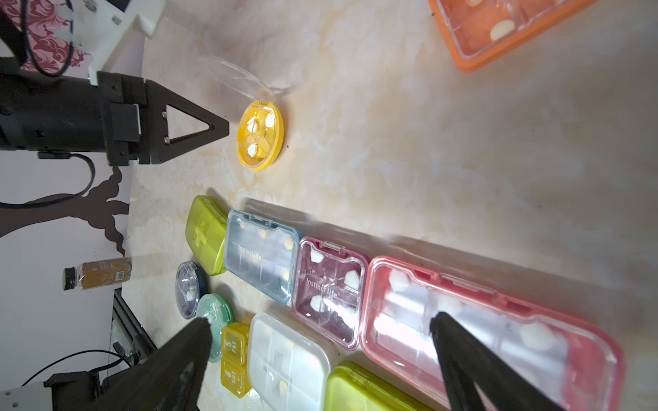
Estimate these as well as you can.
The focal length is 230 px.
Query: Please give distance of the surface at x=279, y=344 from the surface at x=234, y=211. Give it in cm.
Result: 14.3 centimetres
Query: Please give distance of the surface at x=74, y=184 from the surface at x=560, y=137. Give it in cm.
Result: 81.6 centimetres
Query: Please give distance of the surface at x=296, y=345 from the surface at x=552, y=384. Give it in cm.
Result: 16.9 centimetres
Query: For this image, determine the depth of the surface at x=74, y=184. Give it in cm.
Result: 53.5 centimetres
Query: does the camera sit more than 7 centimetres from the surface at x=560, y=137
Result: yes
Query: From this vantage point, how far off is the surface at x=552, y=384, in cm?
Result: 11.4 centimetres
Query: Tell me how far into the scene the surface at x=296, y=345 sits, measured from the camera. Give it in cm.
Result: 20.7 centimetres
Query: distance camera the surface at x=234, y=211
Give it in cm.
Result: 27.5 centimetres
